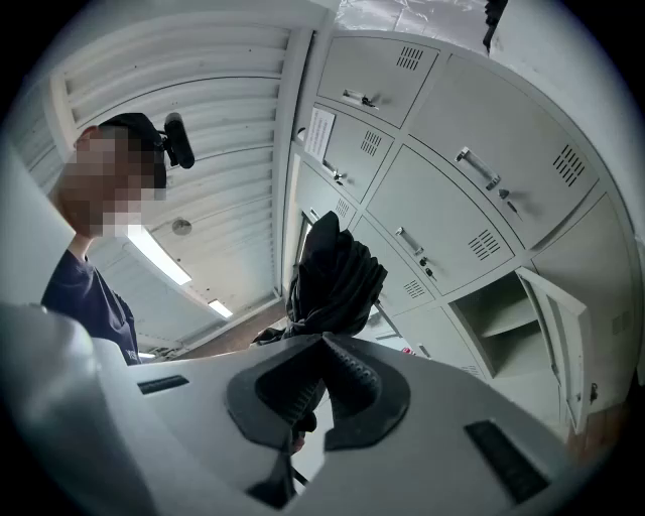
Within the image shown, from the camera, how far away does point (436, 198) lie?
338mm

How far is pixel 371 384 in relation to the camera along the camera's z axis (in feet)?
0.184

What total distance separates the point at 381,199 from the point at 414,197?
11.4cm

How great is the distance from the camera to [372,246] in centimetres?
58.6

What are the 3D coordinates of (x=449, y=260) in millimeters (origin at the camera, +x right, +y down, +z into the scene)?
(372, 11, 372)

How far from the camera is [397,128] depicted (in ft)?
1.071

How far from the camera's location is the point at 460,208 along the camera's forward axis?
301mm

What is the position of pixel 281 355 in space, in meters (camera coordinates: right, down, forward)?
(-0.023, 0.054, 0.073)

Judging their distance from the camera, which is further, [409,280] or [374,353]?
[409,280]

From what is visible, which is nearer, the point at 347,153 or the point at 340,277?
the point at 340,277

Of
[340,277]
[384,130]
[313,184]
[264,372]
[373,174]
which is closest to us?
[264,372]

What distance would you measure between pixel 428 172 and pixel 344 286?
1.369 ft

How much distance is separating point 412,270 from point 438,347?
372 millimetres

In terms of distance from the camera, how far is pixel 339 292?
0.113m

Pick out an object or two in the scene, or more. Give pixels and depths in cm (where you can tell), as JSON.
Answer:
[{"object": "umbrella", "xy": [333, 277], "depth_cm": 11.4}, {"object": "open locker", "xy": [505, 321]}]

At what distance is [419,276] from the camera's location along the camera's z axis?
1.549 feet

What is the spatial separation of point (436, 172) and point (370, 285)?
0.399 meters

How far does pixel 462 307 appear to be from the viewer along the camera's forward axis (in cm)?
41.8
